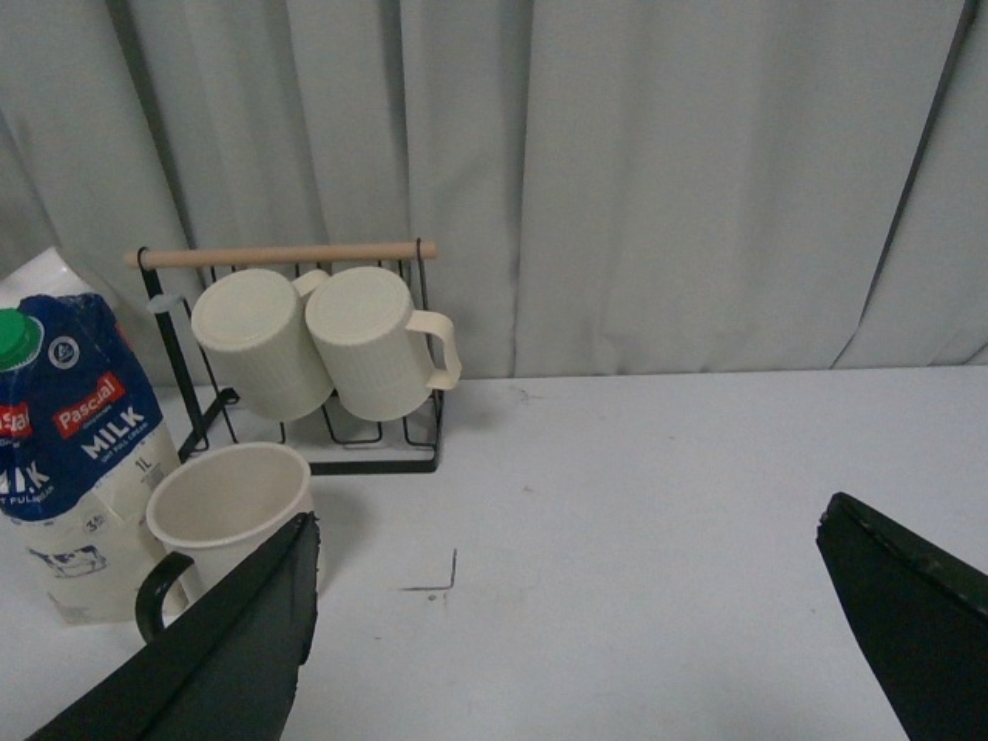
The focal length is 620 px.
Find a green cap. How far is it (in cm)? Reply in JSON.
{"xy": [19, 332], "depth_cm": 30.0}
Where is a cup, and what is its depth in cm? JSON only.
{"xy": [368, 331], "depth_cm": 42.0}
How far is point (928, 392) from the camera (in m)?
0.604
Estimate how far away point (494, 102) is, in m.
0.478
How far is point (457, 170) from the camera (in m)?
0.503
